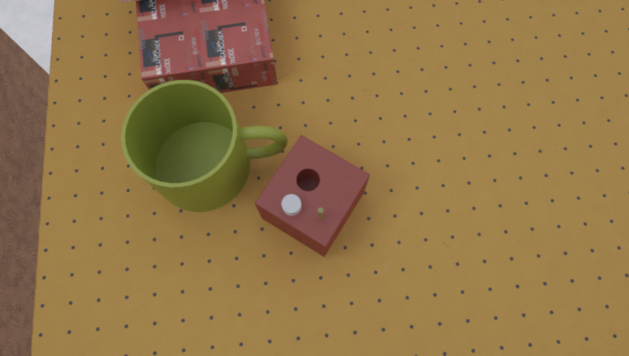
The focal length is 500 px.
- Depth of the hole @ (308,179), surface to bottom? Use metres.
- 0.026 m
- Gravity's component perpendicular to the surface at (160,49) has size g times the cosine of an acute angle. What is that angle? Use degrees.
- 0°
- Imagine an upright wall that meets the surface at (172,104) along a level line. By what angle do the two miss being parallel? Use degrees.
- 0°
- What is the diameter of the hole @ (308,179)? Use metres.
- 0.019 m
